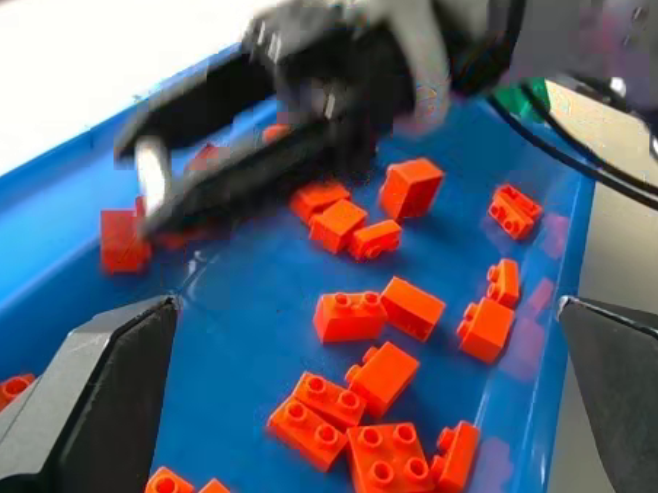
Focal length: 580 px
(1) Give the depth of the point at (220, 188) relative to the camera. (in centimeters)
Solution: Roughly 20.4 centimeters.
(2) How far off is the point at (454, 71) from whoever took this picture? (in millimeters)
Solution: Roughly 230 millimeters.
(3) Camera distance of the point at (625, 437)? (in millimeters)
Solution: Roughly 83 millimeters.
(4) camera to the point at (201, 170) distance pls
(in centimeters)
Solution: Roughly 20.6 centimeters.
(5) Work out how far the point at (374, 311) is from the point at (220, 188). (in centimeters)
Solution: Roughly 10.0 centimeters.
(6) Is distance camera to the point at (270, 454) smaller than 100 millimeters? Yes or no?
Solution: No.
